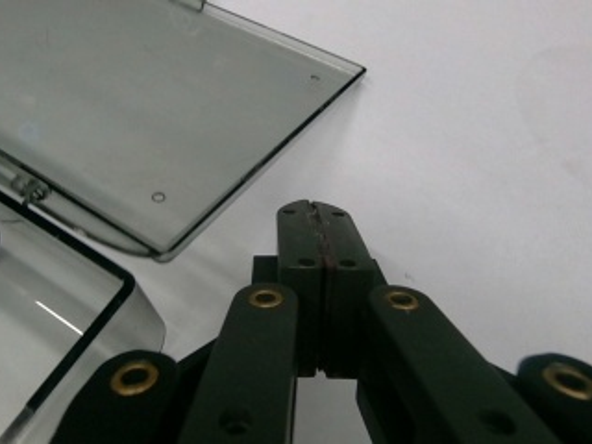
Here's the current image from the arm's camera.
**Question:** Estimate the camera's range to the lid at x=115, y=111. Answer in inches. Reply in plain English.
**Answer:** The distance between the lens and the lid at x=115, y=111 is 5.8 in.

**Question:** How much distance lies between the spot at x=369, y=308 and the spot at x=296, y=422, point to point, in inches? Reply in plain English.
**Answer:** The actual distance between the spot at x=369, y=308 and the spot at x=296, y=422 is close to 1.9 in.

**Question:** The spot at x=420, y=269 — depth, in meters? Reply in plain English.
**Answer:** Seen from the camera, the spot at x=420, y=269 lies at a depth of 0.126 m.

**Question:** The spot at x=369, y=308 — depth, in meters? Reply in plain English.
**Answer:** The range from the camera to the spot at x=369, y=308 is 0.071 m.

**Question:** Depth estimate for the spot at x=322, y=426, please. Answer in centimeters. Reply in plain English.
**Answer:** Seen from the camera, the spot at x=322, y=426 lies at a depth of 10.3 cm.

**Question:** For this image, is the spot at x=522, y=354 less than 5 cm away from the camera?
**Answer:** No

